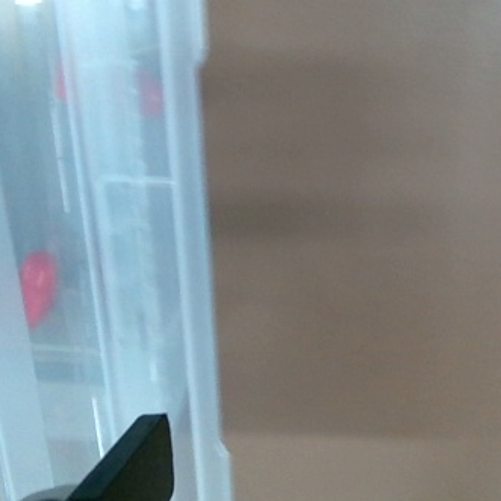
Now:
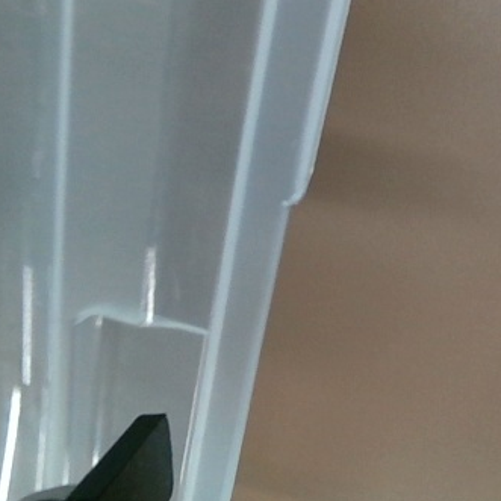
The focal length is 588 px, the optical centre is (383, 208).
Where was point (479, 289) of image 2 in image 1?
out of view
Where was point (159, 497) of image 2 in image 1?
on the gripper
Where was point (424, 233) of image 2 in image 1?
out of view
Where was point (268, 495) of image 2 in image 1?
out of view
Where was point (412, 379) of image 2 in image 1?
out of view
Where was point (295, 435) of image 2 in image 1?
out of view
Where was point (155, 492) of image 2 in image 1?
on the gripper
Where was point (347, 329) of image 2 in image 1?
out of view
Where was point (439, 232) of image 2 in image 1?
out of view
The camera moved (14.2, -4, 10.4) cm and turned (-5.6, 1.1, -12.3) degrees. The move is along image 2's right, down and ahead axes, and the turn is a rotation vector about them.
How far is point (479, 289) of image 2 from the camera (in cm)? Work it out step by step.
In image 1: out of view, so can't triangulate
Depth by eye ≈ 35.1 cm
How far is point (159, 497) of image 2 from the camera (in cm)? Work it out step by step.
In image 1: it moves with the camera, so can't triangulate
Depth by eye ≈ 14.1 cm
